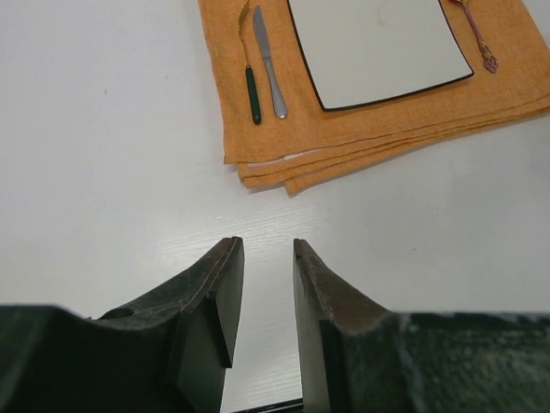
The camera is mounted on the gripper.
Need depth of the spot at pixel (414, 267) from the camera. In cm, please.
46.3 cm
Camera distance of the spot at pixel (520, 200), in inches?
18.7 in
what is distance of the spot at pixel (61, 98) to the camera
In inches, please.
20.9 in
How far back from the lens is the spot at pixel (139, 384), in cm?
5.3 cm
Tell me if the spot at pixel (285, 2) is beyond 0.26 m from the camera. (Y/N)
Y
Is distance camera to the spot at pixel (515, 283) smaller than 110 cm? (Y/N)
Y
